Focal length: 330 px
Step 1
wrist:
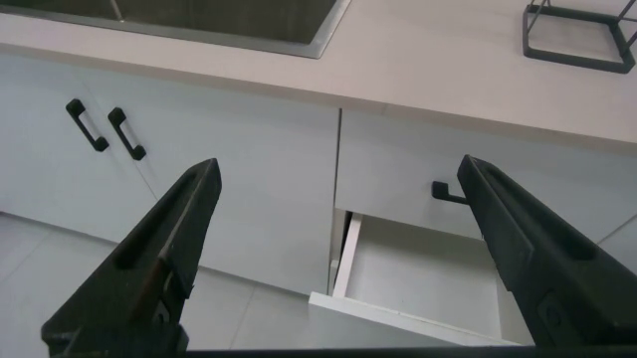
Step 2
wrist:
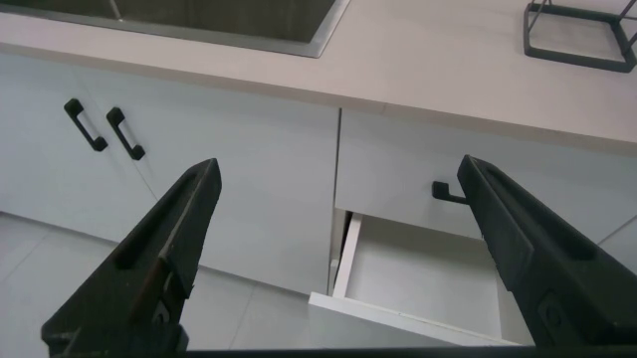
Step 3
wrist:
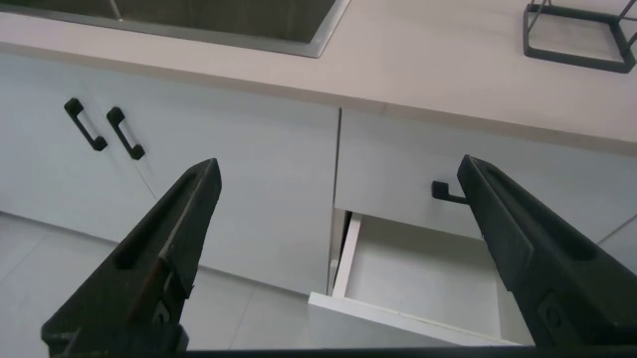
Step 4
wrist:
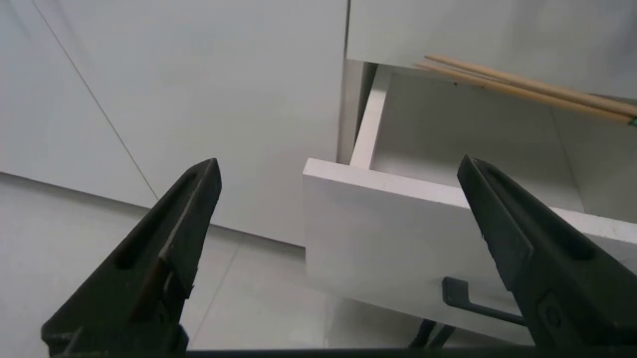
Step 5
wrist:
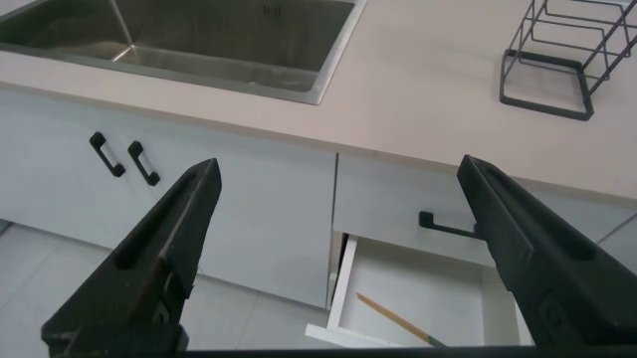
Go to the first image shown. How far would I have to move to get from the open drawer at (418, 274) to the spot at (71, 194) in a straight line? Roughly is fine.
753 mm

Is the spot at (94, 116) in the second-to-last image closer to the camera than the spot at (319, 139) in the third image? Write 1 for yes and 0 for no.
0

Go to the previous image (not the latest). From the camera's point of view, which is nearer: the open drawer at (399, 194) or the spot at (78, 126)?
The open drawer at (399, 194)

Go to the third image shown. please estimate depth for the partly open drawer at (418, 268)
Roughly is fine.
634 mm

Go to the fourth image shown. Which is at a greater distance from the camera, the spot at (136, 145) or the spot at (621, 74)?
The spot at (136, 145)

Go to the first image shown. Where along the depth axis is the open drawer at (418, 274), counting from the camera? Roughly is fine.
629 mm

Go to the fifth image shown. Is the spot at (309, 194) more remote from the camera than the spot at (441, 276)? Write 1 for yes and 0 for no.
0

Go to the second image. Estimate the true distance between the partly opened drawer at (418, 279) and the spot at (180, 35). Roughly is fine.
566 mm

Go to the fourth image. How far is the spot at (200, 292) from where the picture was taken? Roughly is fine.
618 mm

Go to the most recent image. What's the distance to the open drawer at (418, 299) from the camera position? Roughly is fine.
674 mm

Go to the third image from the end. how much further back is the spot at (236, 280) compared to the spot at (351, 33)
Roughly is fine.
495 mm

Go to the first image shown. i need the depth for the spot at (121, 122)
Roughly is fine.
457 mm

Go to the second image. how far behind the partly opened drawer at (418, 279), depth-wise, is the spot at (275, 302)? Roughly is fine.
229 mm

